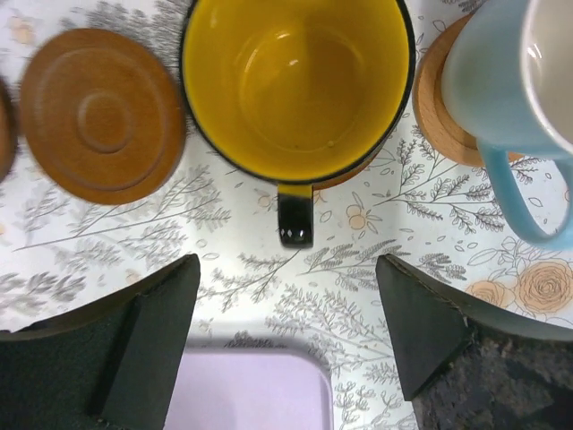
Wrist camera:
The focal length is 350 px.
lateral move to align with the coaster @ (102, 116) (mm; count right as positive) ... -122
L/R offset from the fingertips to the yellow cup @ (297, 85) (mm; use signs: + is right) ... +5
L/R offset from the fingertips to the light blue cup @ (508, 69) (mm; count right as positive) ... +74
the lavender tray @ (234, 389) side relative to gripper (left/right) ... left
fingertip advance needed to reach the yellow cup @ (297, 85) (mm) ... 115
